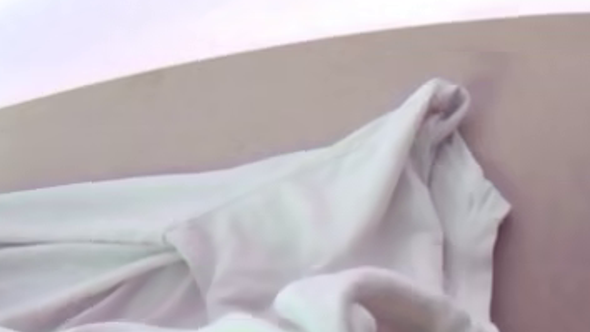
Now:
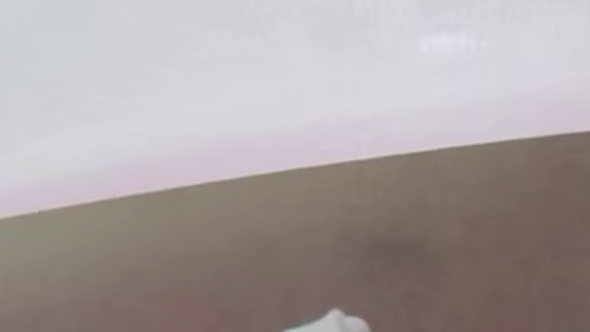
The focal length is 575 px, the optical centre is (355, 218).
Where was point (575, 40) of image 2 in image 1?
out of view
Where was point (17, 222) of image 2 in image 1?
[258, 51]
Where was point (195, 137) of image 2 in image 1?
[383, 7]
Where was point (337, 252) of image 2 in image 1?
[460, 54]
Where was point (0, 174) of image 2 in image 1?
[246, 26]
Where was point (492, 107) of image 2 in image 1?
[535, 1]
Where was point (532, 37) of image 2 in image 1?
out of view
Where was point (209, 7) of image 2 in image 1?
out of view
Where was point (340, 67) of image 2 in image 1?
out of view
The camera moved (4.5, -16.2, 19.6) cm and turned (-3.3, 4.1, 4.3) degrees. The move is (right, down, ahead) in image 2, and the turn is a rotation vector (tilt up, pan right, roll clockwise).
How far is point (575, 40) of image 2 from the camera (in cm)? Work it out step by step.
In image 1: out of view, so can't triangulate
Depth by eye: about 20.1 cm
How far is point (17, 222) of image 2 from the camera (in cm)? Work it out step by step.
In image 1: (258, 51)
Lens distortion: too large to triangulate
Depth by eye: about 25.5 cm
